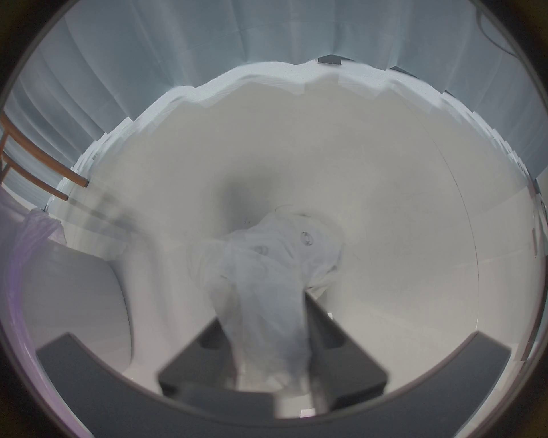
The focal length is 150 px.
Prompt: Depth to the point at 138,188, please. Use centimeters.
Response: 17.2

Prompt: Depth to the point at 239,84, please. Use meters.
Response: 0.207

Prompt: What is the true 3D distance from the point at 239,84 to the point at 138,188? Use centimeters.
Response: 24.7

